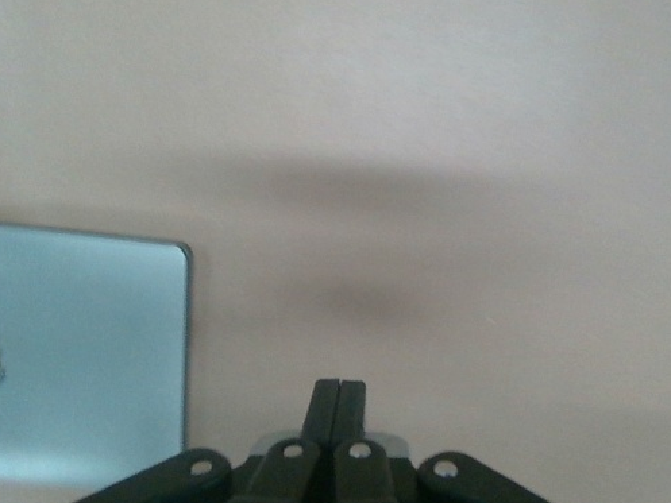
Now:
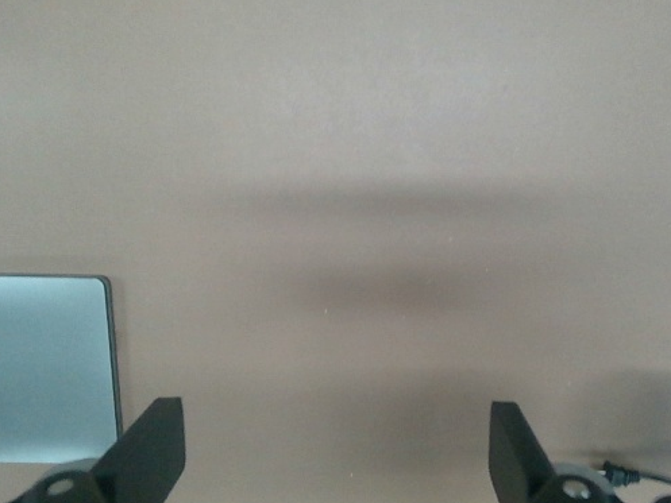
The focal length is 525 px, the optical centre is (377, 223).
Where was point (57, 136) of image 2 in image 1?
[137, 36]
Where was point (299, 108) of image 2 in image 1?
[494, 28]
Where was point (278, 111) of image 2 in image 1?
[465, 29]
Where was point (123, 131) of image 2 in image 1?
[235, 37]
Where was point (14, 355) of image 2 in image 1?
[49, 339]
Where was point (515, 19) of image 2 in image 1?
out of view
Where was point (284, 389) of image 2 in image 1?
[414, 412]
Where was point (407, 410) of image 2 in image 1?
[572, 452]
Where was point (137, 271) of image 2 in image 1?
[231, 239]
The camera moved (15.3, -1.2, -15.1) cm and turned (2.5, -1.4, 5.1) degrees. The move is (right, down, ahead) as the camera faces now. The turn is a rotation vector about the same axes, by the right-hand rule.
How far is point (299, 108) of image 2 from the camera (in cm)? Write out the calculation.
Same point in image 1: (494, 28)
Lens distortion: small
Corrected for the turn = (494, 28) rotated by (-2.5, 1.4, -5.1) degrees = (489, 43)
Disparity in x = 489 - 299 = 190 px
Pixels from centre = 489 - 377 = 112 px
Depth = (focal length * move right - pixels from centre * move ahead) / disparity = (525 * 15.3 - 112 * (-15.1)) / 190 = (8032.5 - (-1691.2)) / 190 = 9723.7 / 190 = 51.2 cm
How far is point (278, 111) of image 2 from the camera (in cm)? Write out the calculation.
Same point in image 1: (465, 29)
Lens distortion: small
Corrected for the turn = (465, 29) rotated by (-2.5, 1.4, -5.1) degrees = (460, 46)
Disparity in x = 460 - 278 = 182 px
Pixels from centre = 460 - 377 = 83 px
Depth = (focal length * move right - pixels from centre * move ahead) / disparity = (525 * 15.3 - 83 * (-15.1)) / 182 = (8032.5 - (-1253.3)) / 182 = 9285.8 / 182 = 51.0 cm
